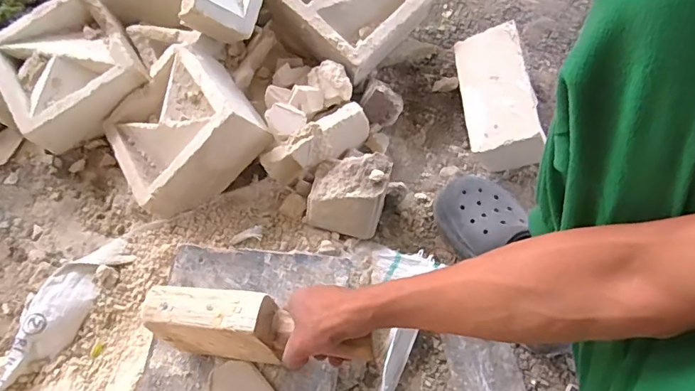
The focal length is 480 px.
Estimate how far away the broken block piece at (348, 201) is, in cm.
70.4
